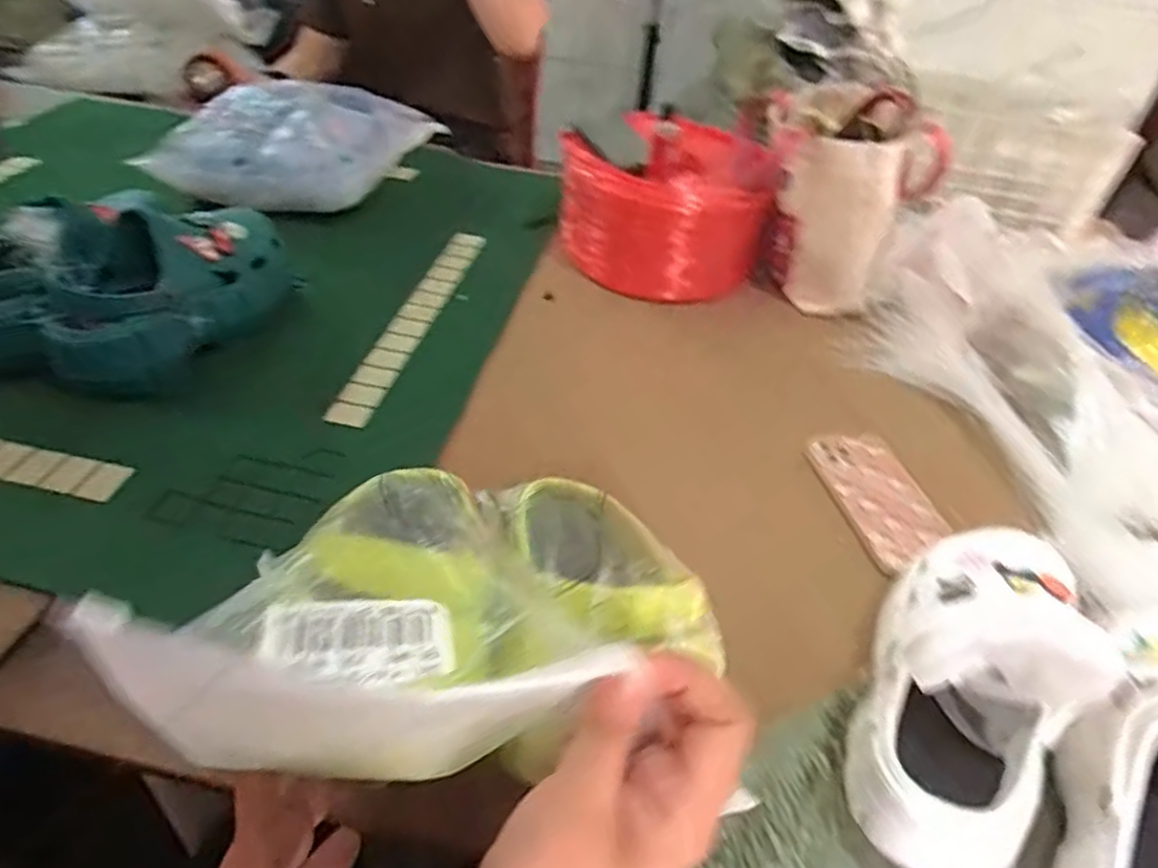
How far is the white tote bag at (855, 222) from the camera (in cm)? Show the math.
Opposite edges: (925, 122), (806, 314)
Real size across the line of sight ~ 26.7 cm
Size in pixels = sqrt((925 - 806)**2 + (314 - 122)**2) = 226 px
Focal length ~ 740 px
Depth = focal length * real size / size in pixels = 740 * 26.7 / 226 = 87.4 cm
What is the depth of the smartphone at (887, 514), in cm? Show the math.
Opposite edges: (817, 437), (911, 561)
Real size across the line of sight ~ 13.9 cm
Size in pixels = sqrt((911 - 817)**2 + (561 - 437)**2) = 156 px
Depth = focal length * real size / size in pixels = 740 * 13.9 / 156 = 65.9 cm
